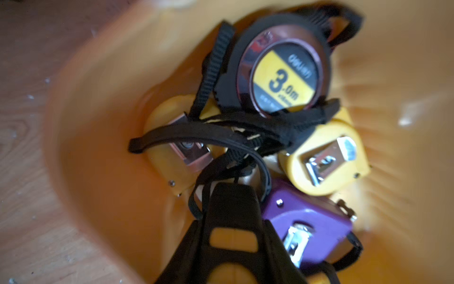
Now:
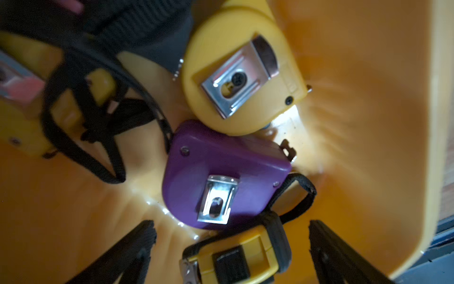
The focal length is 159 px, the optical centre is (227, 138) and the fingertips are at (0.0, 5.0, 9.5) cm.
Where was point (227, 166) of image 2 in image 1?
[307, 219]
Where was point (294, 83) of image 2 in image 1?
[361, 165]
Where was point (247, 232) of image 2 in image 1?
[312, 277]
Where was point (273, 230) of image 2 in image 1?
[334, 279]
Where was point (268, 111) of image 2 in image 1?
[341, 181]
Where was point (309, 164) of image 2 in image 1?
[357, 221]
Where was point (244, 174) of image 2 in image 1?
[318, 226]
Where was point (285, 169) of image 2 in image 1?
[349, 226]
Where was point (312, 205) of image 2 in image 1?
[358, 258]
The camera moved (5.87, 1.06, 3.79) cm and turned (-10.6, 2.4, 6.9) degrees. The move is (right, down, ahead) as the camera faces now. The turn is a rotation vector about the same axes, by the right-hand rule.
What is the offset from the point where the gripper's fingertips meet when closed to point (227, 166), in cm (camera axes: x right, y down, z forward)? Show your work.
In image 1: (307, 219)
Lens distortion: small
Corrected for the turn = (307, 219) rotated by (10.6, -2.4, -6.9) degrees = (301, 175)
Parallax in x = 301 - 227 = 74 px
Pixels from centre = 301 - 227 = 74 px
Depth = (focal length × move right - pixels from centre × move ahead) / parallax = (159 × 5.87 - 74 × 3.79) / 74 = (933.33 - 280.46) / 74 = 652.87 / 74 = 8.8 cm
Right of the camera ≈ 0.0 cm
Down from the camera ≈ 1.4 cm
Offset = (right, down, depth) - fingertips = (0.0, 1.4, 8.8) - (0.0, 5.0, 9.5) = (0.0, -3.6, -0.7) cm
Between the fingers? no
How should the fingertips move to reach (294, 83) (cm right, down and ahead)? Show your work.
In image 1: (361, 165)
Lens distortion: small
Corrected for the turn = (361, 165) rotated by (10.6, -2.4, -6.9) degrees = (350, 120)
Parallax in x = 350 - 294 = 56 px
Pixels from centre = 350 - 227 = 123 px
Depth = (focal length × move right - pixels from centre × move ahead) / parallax = (159 × 5.87 - 123 × 3.79) / 56 = (933.33 - 466.17) / 56 = 467.16 / 56 = 8.3 cm
Right of the camera ≈ 3.5 cm
Down from the camera ≈ -2.7 cm
Offset = (right, down, depth) - fingertips = (3.5, -2.7, 8.3) - (0.0, 5.0, 9.5) = (3.5, -7.7, -1.2) cm
Between the fingers? no
